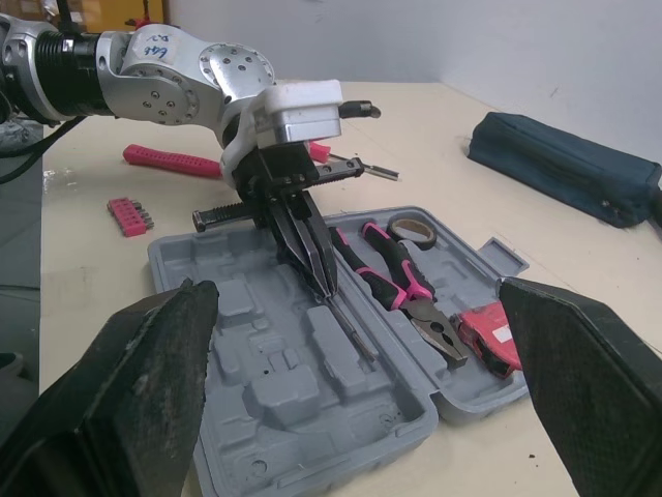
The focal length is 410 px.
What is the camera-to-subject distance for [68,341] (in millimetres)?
236

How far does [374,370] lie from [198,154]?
334mm

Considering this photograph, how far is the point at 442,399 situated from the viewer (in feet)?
0.716

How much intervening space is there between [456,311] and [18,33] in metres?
0.358

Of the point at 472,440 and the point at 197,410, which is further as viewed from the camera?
the point at 472,440

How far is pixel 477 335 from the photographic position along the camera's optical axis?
261 millimetres

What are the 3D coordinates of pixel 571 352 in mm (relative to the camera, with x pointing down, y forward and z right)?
(19, 72, 42)

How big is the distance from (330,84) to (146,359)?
0.609 feet

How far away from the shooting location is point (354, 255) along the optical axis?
314 millimetres

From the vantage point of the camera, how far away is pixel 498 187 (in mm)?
517

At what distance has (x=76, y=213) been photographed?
1.106 feet

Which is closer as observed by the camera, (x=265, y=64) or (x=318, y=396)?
(x=318, y=396)

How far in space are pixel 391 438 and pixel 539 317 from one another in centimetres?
13.7

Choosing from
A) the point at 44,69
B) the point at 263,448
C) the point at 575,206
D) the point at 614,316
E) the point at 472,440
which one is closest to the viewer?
the point at 614,316

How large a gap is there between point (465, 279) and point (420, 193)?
17.1 cm

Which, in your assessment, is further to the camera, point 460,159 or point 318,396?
point 460,159

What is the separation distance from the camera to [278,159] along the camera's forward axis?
27.0 cm

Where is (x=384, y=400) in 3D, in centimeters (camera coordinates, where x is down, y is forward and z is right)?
(8.4, 22.0, 2.7)

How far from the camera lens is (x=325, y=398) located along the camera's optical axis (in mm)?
215

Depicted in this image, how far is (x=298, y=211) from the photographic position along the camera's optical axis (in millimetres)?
280

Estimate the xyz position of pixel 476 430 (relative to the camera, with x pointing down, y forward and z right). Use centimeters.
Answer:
(10.3, 22.4, 7.9)

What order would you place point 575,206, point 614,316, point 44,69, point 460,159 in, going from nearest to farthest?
point 614,316 → point 44,69 → point 575,206 → point 460,159

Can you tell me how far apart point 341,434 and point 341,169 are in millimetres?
177
